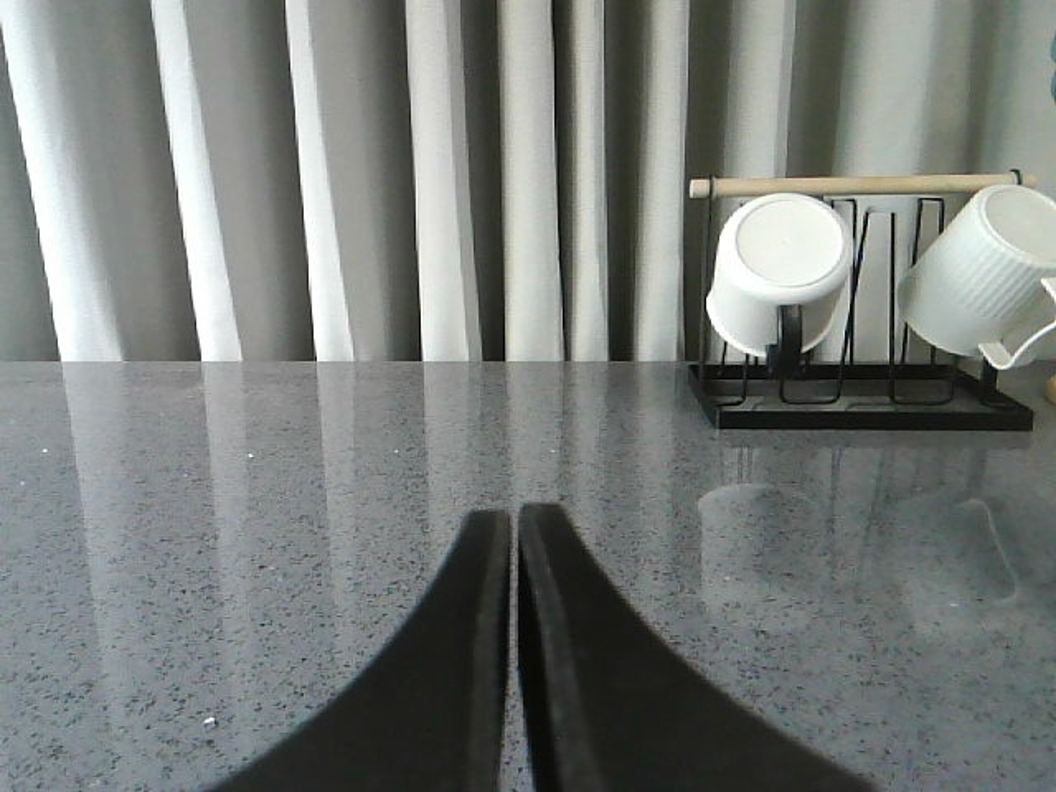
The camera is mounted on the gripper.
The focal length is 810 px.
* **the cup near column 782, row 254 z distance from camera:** 21.5 inches
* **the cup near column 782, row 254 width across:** 3.3 inches
